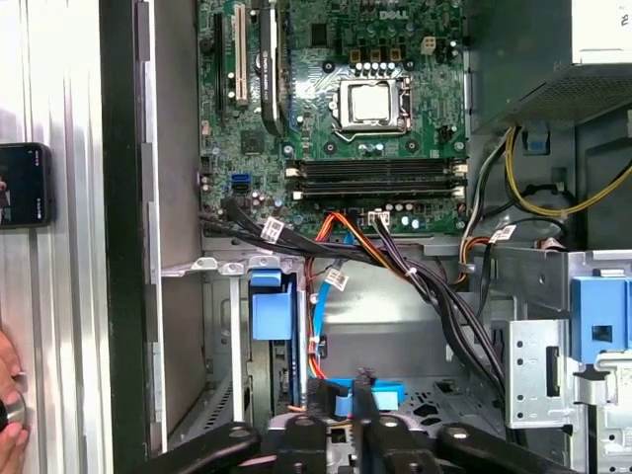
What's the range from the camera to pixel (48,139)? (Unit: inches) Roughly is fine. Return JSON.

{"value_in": 15}

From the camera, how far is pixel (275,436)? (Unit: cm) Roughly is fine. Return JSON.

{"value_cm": 11}

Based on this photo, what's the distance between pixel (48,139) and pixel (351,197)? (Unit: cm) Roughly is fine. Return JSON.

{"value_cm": 30}

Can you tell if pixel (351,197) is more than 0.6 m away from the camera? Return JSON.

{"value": false}

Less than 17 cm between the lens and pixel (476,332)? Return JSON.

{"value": false}

